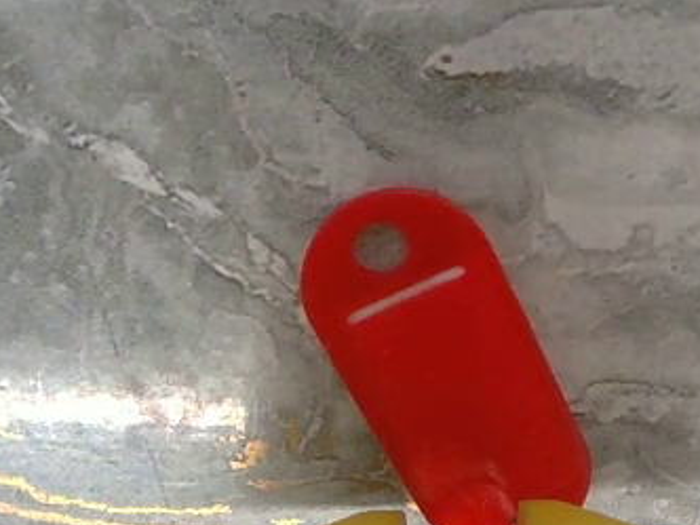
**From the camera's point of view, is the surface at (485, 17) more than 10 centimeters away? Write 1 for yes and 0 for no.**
0

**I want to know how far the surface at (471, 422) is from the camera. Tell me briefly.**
The surface at (471, 422) lies at roughly 9.2 centimeters from the camera.

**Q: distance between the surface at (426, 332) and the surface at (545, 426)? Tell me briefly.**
The distance of the surface at (426, 332) from the surface at (545, 426) is about 1.8 centimeters.

